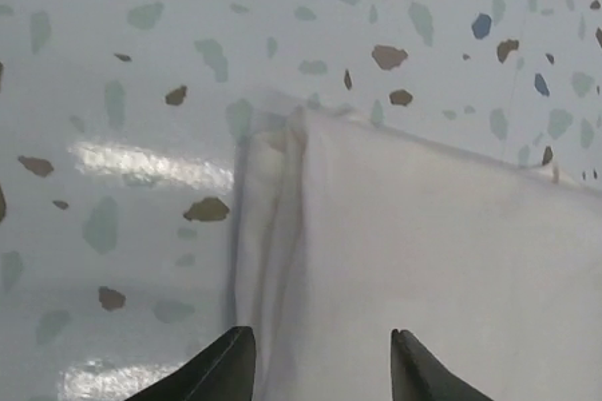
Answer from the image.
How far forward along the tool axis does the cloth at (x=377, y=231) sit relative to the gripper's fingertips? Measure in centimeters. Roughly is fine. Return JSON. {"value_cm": 10}
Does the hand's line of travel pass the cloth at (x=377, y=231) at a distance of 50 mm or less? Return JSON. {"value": false}
